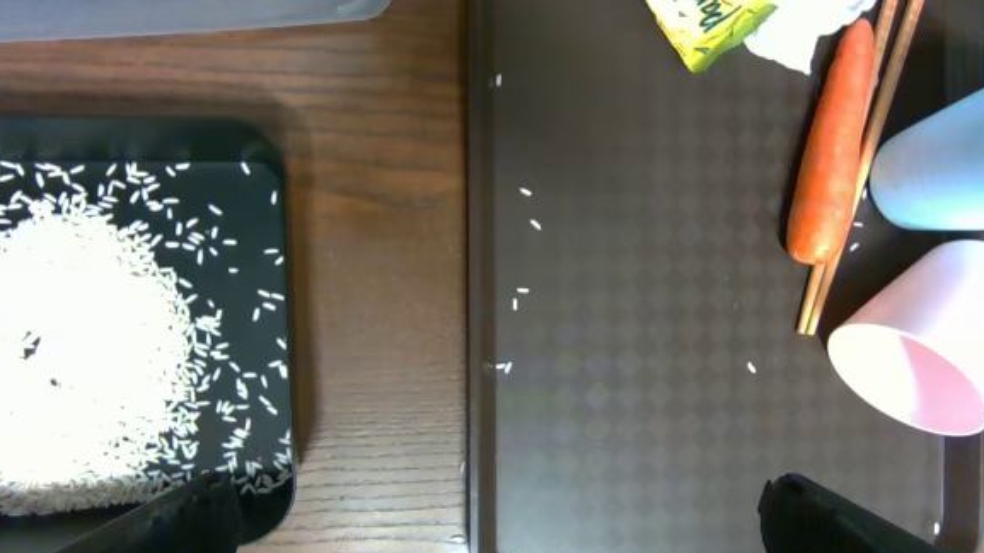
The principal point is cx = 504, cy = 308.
Position of the carrot w.r.t. the fingertips, camera axes x right, y down, z forward, in centimeters. (16.6, -8.4, 19.3)
Please provide the camera-relative position of the cup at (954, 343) as an (x, y, z) triple in centimeters, using the convention x right, y down, z forward. (20.5, 1.6, 25.0)
